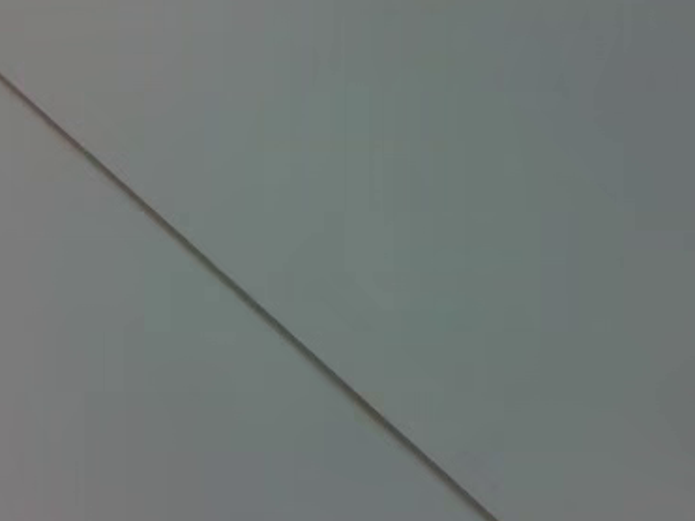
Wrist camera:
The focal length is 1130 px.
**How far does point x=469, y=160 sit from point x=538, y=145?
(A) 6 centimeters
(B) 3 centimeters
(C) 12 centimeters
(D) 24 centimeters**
(B)

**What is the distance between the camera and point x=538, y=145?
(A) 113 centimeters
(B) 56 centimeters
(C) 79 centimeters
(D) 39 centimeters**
(D)

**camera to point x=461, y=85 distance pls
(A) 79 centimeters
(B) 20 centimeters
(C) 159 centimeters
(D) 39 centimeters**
(D)

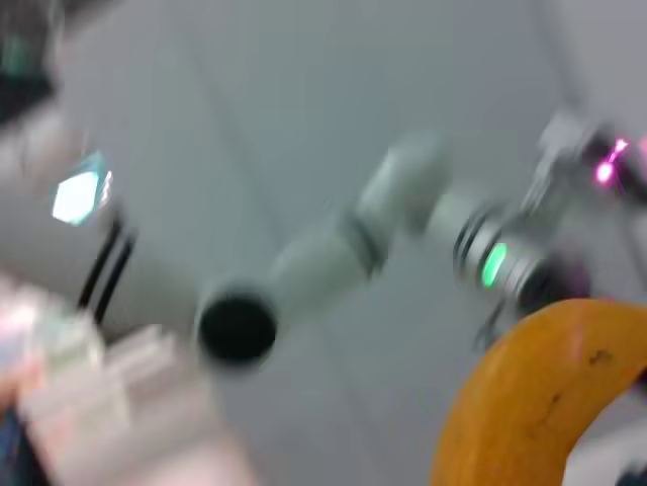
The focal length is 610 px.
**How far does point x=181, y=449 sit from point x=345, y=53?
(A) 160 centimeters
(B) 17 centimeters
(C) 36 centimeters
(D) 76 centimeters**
(A)

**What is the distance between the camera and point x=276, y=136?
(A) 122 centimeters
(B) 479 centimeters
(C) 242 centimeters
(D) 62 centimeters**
(A)

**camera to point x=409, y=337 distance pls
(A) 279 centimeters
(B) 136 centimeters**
(B)

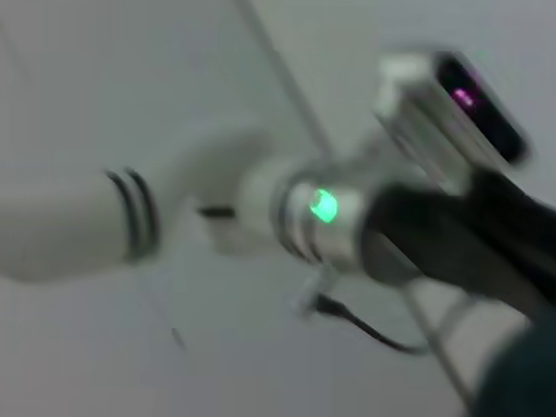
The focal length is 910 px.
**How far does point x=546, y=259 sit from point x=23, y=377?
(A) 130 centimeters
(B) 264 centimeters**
(A)

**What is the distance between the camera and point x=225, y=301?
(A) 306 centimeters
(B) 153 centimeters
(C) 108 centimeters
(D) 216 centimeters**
(B)

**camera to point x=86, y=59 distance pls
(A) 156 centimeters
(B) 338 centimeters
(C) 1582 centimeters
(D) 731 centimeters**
(A)

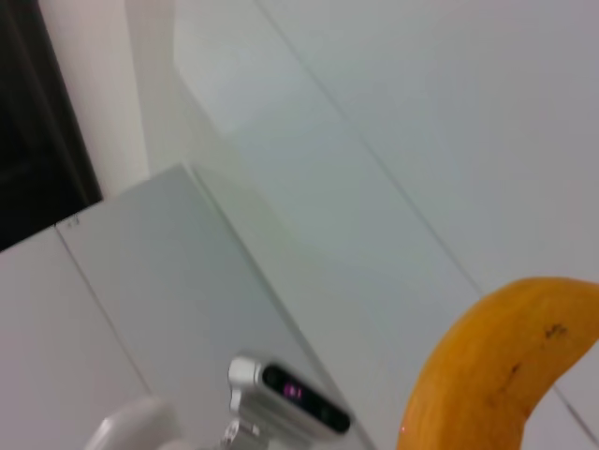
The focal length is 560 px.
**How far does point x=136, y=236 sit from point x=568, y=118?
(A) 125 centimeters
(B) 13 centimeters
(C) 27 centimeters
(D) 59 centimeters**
(A)

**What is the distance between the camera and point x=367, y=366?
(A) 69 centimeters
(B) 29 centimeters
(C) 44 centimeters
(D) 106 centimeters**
(D)

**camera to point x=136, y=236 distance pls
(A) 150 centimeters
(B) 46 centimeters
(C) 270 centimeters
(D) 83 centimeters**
(A)

